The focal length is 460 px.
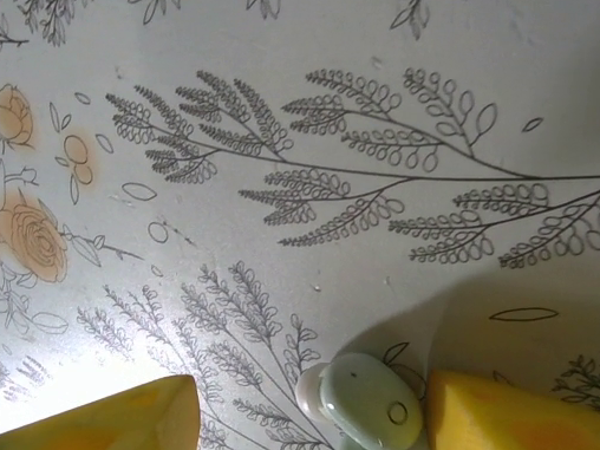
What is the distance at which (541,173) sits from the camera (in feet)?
0.235

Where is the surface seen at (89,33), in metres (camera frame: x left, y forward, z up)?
(0.049, 0.107, 0.045)

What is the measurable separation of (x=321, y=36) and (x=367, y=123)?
0.057 feet

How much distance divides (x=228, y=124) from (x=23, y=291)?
11.2 centimetres

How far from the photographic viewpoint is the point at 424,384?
95mm

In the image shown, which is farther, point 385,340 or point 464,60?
point 385,340

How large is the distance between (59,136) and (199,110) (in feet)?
0.162

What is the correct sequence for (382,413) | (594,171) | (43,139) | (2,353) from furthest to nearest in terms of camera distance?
(2,353)
(43,139)
(382,413)
(594,171)

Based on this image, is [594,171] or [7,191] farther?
[7,191]

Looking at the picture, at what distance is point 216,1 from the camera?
0.291 ft

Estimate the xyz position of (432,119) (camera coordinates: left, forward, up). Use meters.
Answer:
(-0.022, 0.077, 0.018)

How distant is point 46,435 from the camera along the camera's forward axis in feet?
0.228

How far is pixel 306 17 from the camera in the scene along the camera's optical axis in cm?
8.1

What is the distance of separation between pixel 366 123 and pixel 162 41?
0.049 m

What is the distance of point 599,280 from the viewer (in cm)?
7.3

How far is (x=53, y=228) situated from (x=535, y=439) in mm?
134

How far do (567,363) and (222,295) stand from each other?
0.075 m

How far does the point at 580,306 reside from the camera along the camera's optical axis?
0.075 meters

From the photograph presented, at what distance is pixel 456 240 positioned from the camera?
82mm

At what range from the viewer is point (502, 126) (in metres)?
0.072

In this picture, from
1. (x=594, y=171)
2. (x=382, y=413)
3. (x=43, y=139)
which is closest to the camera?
(x=594, y=171)

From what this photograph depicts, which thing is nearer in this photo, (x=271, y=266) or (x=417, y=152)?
(x=417, y=152)

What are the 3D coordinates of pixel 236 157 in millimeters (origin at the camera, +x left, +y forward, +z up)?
(13, 99, 14)
